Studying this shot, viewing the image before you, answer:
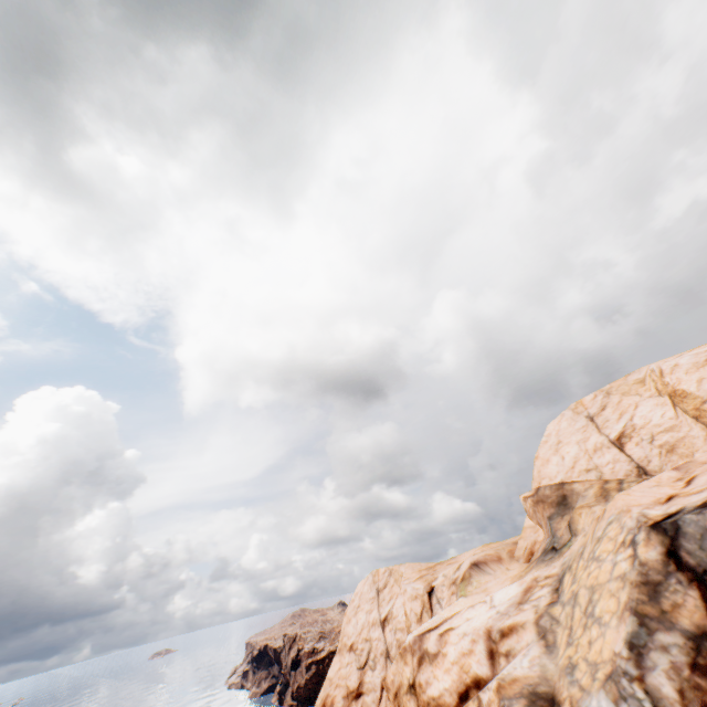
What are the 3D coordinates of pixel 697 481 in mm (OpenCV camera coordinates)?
(13248, 4912, 13609)

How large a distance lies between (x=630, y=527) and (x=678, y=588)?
2350mm

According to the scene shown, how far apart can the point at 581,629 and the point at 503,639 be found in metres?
4.34

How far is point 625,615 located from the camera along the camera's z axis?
11484 millimetres

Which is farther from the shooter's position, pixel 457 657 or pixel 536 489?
pixel 536 489

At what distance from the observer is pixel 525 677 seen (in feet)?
44.9

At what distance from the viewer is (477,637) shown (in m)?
16.9

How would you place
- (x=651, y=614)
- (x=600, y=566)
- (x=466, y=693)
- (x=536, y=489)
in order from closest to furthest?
(x=651, y=614) → (x=600, y=566) → (x=466, y=693) → (x=536, y=489)

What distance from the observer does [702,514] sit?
37.3ft

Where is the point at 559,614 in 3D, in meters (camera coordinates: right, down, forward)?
(8.66, 10.99, 14.87)

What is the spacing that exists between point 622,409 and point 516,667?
2917 cm

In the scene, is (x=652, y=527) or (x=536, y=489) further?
(x=536, y=489)

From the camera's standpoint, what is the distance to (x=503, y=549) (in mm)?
37469

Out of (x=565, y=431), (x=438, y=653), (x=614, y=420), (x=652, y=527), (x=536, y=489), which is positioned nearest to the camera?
(x=652, y=527)

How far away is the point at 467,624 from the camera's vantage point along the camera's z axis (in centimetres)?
1775

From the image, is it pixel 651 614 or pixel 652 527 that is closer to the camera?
pixel 651 614

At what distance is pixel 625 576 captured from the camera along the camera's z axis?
40.3 feet

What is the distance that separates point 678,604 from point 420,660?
42.9ft

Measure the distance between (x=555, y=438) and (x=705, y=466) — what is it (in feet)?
90.1

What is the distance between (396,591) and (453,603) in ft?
66.2

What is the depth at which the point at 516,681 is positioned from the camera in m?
13.8

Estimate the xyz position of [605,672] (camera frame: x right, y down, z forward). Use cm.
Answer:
(797, 1007, 1116)

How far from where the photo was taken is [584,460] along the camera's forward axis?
1380 inches
